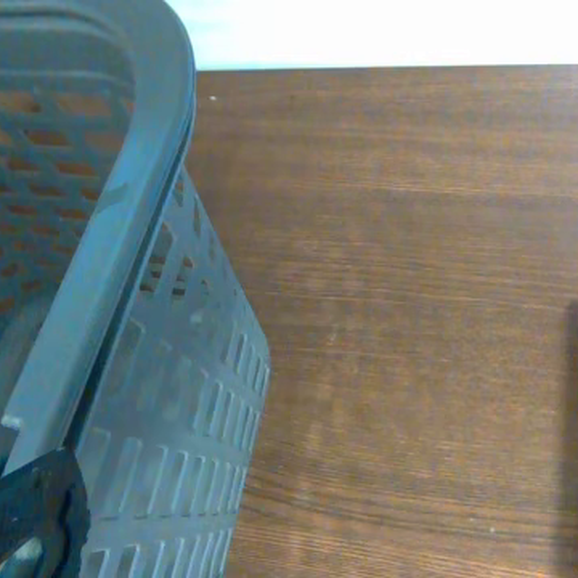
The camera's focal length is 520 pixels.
Input: camera to the grey slatted basket at (26,111) distance pls
Use cm. Just the number.
Output: 24.0
Input: Tell me the horizontal and vertical moves to align the end effector with the grey slatted basket at (26,111). Use cm. Just the number. Use signs: + is right and down.
Output: -14.7, -4.1
